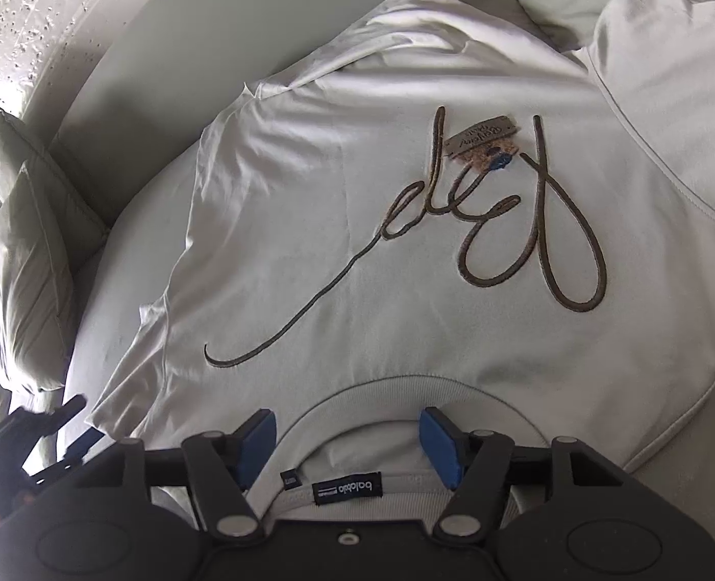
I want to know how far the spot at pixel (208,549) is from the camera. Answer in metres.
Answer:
0.046
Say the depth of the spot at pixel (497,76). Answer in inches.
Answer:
9.3
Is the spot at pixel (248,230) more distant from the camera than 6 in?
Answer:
Yes
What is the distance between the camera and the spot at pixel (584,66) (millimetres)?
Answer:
202
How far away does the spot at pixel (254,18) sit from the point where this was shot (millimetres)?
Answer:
416
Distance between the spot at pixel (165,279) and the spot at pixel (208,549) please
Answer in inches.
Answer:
14.8
